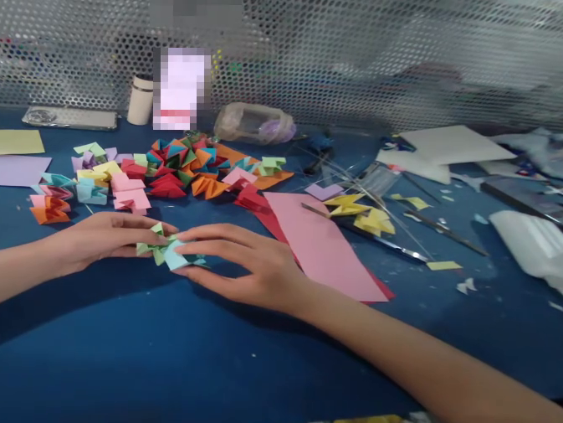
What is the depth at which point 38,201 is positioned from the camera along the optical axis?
8.25 inches

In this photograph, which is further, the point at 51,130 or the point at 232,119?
the point at 232,119

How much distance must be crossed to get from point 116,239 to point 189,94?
0.469m

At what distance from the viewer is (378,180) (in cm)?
62.4

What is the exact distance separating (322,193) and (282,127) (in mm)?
178

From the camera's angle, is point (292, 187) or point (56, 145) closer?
point (56, 145)

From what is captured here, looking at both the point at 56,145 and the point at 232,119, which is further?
the point at 232,119

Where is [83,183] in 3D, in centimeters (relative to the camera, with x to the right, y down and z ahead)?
(-22.3, -5.0, 26.1)

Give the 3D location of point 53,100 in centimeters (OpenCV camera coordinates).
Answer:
(-39.5, -29.1, 38.0)

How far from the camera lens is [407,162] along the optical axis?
74.3 cm

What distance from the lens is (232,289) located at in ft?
0.741

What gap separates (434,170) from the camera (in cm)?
75.7

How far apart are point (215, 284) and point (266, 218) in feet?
0.644

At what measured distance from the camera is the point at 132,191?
289mm

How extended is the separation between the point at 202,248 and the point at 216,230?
0.025 meters

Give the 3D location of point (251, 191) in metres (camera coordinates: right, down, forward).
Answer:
(-0.039, -0.037, 0.406)

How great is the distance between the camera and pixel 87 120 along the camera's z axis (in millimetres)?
393

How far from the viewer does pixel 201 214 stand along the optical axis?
0.352m

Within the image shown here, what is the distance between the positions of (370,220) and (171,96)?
43.7 cm

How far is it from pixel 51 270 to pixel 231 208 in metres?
0.270

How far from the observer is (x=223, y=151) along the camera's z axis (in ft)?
1.659
